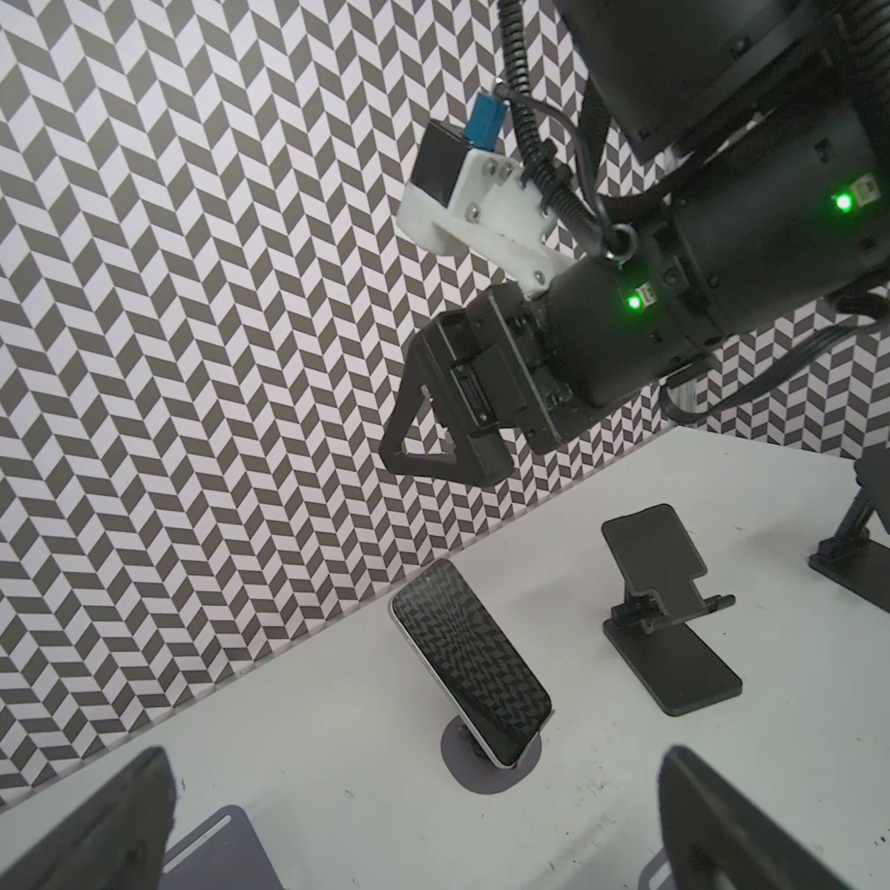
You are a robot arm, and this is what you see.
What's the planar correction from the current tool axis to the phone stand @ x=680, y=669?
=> 24.4cm right / 24.3cm down
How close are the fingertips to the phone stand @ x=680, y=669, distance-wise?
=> 42.7cm
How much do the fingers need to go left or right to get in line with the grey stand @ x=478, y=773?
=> 6.6cm right
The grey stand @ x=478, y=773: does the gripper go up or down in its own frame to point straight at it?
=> down
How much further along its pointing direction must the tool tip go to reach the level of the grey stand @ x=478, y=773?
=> 19.8cm
